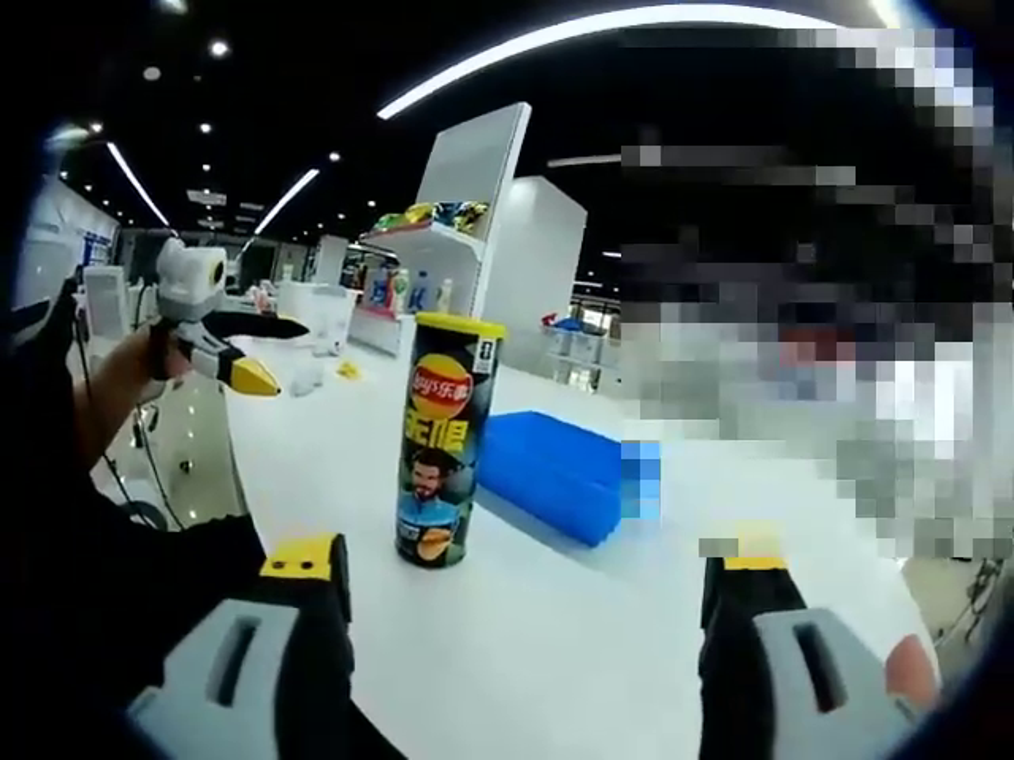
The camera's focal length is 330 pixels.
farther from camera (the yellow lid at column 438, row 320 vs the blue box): blue box
